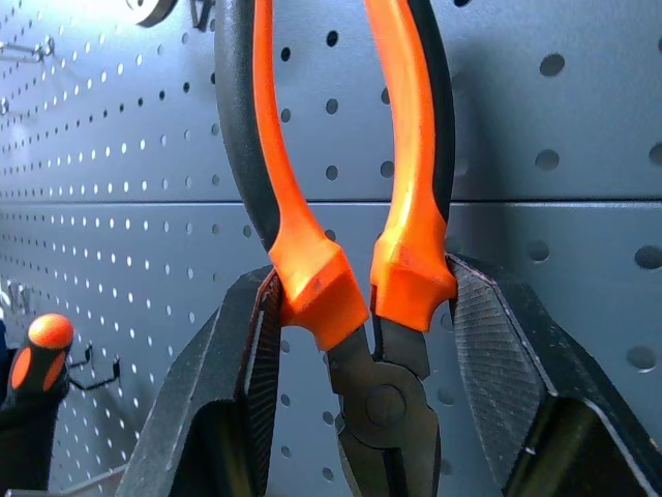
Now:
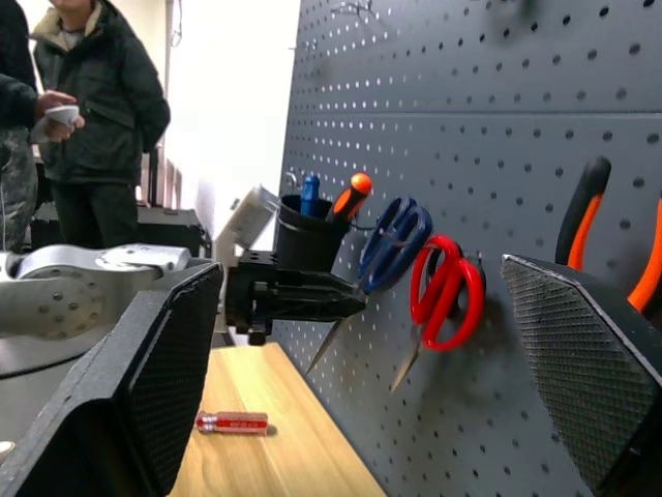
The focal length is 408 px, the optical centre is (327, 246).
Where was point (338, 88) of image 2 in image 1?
[38, 167]
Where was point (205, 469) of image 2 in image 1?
out of view
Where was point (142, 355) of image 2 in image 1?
on the gripper
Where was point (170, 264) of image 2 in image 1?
out of view
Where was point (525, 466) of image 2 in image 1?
out of view
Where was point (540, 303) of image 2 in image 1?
on the gripper
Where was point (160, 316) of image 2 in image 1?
on the gripper
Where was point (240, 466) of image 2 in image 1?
out of view
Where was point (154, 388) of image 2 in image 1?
on the gripper
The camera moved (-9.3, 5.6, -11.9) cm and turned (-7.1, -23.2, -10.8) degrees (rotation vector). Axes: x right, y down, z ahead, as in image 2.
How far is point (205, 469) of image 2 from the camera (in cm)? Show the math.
In image 1: out of view, so can't triangulate
Depth ≈ 43.5 cm
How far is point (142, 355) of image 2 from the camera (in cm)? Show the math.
In image 1: it moves with the camera, so can't triangulate
Depth ≈ 6.3 cm
